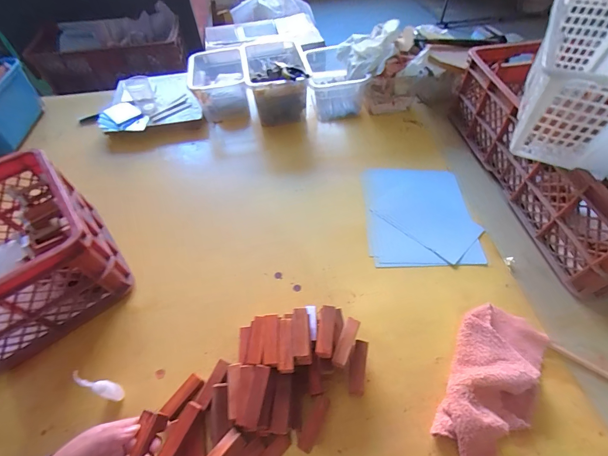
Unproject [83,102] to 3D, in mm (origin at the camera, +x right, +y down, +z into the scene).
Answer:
(-752, -428, 1033)

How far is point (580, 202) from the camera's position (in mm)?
551

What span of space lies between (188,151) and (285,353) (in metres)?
0.672

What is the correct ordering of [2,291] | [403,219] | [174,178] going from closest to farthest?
[2,291] → [403,219] → [174,178]

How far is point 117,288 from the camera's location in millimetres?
594

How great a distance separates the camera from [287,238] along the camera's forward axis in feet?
2.214

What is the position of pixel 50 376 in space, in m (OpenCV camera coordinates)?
(-0.442, 0.258, 0.525)

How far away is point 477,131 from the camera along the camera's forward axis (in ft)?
2.626

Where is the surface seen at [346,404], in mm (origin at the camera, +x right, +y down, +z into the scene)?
(69, 288, 486)

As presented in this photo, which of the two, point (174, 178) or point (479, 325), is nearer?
point (479, 325)

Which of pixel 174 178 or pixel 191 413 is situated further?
pixel 174 178

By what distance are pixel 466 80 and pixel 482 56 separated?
2.68 inches

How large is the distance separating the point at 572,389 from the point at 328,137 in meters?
0.764

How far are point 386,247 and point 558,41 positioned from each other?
446 mm

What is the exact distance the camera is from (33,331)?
1.739 feet

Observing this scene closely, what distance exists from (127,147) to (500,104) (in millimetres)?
1001

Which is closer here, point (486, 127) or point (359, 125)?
point (486, 127)

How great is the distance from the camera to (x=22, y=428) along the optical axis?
0.485 m

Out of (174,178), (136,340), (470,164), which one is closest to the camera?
(136,340)

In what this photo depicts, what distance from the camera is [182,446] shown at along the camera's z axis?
0.440 meters

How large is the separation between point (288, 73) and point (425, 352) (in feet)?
2.506

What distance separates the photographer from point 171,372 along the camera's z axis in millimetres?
527

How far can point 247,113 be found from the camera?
0.928m
